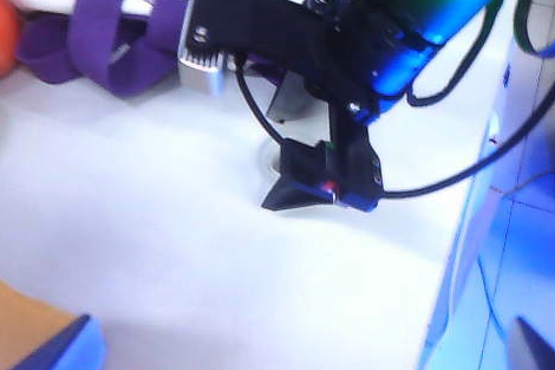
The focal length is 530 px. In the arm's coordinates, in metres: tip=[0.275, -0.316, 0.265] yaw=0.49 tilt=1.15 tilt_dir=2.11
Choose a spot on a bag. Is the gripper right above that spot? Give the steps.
Bag: at (0, 322)
Where the gripper would land: below the image
Offset right in the image: about -0.227 m
Offset up in the image: about 0.061 m
Image right, in the arm's axes = (cos(yaw), sin(yaw)) = (cos(0.49), sin(0.49)) = (0.882, 0.471)
Image up, in the arm's axes = (-sin(yaw), cos(yaw)) = (-0.471, 0.882)
Move = offset right * image right + offset up * image up = -0.227 * (0.882, 0.471) + 0.061 * (-0.471, 0.882) = (-0.229, -0.053) m
New position = tip + move = (0.275, -0.316) + (-0.229, -0.053) = (0.046, -0.369) m
Distance to move = sqrt((-0.229)^2 + (-0.053)^2) = 0.235 m
Lined up (within 0.02 m)? 0.235 >= 0.02, so no
